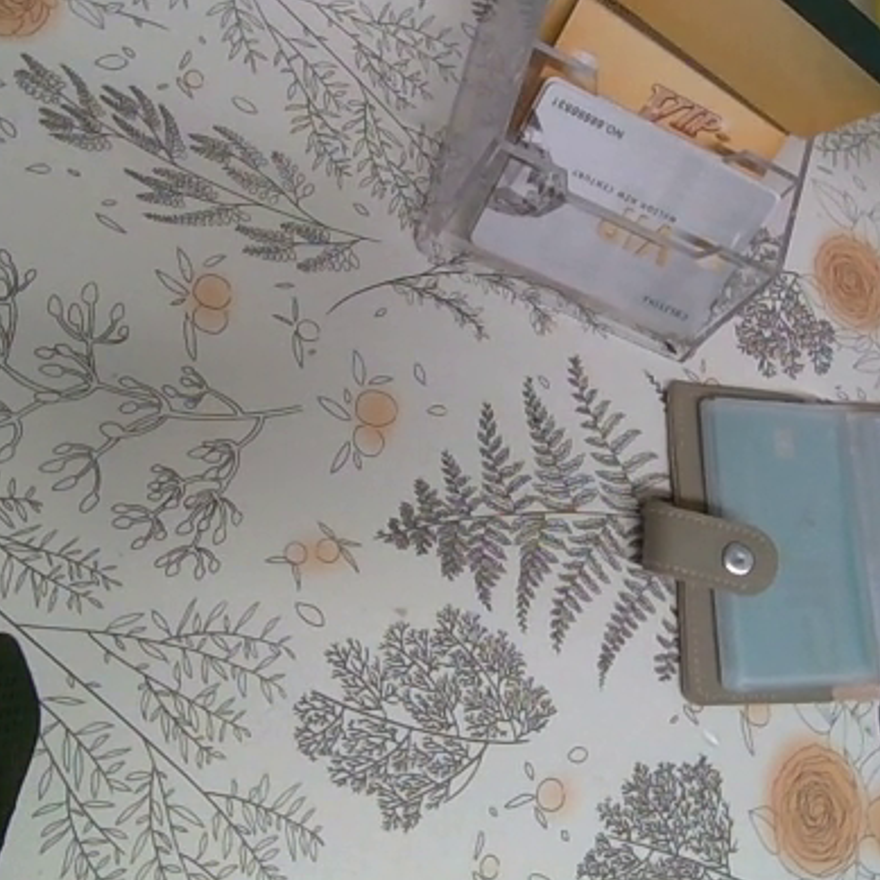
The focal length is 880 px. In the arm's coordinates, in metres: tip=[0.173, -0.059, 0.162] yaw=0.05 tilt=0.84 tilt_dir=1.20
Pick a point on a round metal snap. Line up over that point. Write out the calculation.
Round metal snap: pixel (736, 553)
Going straight down, the gripper lands at: (215, 642)
Offset right in the image ~ 0.152 m
Offset up in the image ~ 0.023 m
Image right, in the arm's axes = (cos(yaw), sin(yaw)) = (cos(0.05), sin(0.05)) = (0.999, 0.050)
Image up, in the arm's axes = (-sin(yaw), cos(yaw)) = (-0.050, 0.999)
Move = offset right * image right + offset up * image up = 0.152 * (0.999, 0.050) + 0.023 * (-0.050, 0.999) = (0.151, 0.031) m
Target = tip + move = (0.173, -0.059) + (0.151, 0.031) = (0.324, -0.028) m
Distance to move = sqrt(0.151**2 + 0.031**2) = 0.154 m
Lined up before the move (within 0.02 m)? 0.154 >= 0.02, so no
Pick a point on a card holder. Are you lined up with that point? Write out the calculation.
Card holder: pixel (867, 519)
Going straight down, the gripper lands at: (215, 642)
Offset right in the image ~ 0.223 m
Offset up in the image ~ 0.037 m
Image right, in the arm's axes = (cos(yaw), sin(yaw)) = (cos(0.05), sin(0.05)) = (0.999, 0.050)
Image up, in the arm's axes = (-sin(yaw), cos(yaw)) = (-0.050, 0.999)
Move = offset right * image right + offset up * image up = 0.223 * (0.999, 0.050) + 0.037 * (-0.050, 0.999) = (0.221, 0.048) m
Target = tip + move = (0.173, -0.059) + (0.221, 0.048) = (0.394, -0.011) m
Distance to move = sqrt(0.221**2 + 0.048**2) = 0.226 m
Lined up (within 0.02 m)? 0.226 >= 0.02, so no
